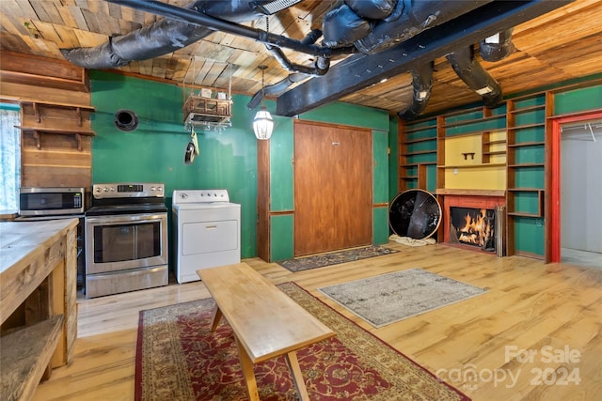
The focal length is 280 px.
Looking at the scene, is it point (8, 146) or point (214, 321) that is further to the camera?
point (8, 146)

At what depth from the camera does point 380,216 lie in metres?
5.29

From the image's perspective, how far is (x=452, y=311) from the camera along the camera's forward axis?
101 inches

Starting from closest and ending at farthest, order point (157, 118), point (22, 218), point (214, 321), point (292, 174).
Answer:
point (214, 321)
point (22, 218)
point (157, 118)
point (292, 174)

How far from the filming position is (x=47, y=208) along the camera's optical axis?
9.59 ft

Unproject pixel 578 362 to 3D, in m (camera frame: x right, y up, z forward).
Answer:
(1.82, -1.06, 1.84)

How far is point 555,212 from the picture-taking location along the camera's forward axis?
13.6 feet

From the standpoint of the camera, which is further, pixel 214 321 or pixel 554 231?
pixel 554 231

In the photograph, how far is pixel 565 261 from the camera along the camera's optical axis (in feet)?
13.9

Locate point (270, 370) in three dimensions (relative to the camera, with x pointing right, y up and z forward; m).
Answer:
(-0.20, -1.09, 1.78)

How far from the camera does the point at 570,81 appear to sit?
3.91 m

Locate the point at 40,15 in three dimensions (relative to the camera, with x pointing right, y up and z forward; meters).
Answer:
(-2.03, 1.45, 2.19)

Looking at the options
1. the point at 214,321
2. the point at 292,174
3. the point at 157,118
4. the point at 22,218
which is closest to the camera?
the point at 214,321

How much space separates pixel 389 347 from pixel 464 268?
8.07ft

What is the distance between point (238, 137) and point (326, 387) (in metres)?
3.45

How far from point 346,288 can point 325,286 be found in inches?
9.3

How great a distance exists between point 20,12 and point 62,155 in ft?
5.07

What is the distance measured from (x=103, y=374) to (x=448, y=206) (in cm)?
559

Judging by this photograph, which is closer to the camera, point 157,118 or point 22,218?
point 22,218

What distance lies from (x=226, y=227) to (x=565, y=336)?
3334 millimetres

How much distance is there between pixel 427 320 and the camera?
94.3 inches

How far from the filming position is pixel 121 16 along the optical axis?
222cm

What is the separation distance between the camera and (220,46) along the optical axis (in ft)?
8.96
